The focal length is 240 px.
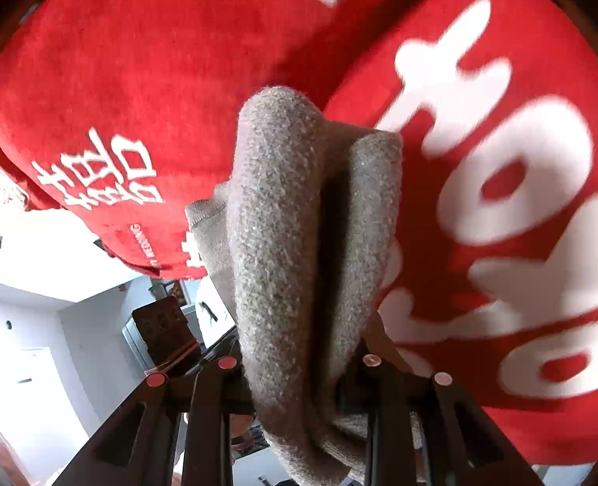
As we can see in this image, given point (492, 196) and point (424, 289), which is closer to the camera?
point (492, 196)

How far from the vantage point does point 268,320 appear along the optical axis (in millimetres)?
60

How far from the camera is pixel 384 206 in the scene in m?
0.063

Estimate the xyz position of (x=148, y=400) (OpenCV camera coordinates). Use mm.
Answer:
(-52, 53, 57)

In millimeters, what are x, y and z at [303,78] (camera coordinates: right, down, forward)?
(5, -199, 242)

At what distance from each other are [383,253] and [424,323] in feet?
0.524

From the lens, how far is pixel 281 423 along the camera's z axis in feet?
0.214

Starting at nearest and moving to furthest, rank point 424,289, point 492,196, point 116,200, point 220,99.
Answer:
point 492,196, point 424,289, point 220,99, point 116,200

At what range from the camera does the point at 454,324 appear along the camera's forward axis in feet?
0.507

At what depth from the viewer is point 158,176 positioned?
15.28 inches

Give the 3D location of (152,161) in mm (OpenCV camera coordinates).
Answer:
(-255, -146, 348)

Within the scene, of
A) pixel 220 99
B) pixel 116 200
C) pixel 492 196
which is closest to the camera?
pixel 492 196

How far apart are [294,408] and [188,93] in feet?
1.079

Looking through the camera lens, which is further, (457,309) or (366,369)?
(457,309)

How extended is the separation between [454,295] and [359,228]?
0.142m

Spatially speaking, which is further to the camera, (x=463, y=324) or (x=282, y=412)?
(x=463, y=324)

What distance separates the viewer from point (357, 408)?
6.6cm

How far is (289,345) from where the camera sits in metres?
0.062

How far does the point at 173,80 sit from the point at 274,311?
0.994ft

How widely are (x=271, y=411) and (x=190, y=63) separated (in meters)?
0.314

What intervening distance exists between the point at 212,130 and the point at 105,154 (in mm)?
214

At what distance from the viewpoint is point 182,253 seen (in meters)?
0.838

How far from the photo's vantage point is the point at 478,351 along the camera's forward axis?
0.437 ft
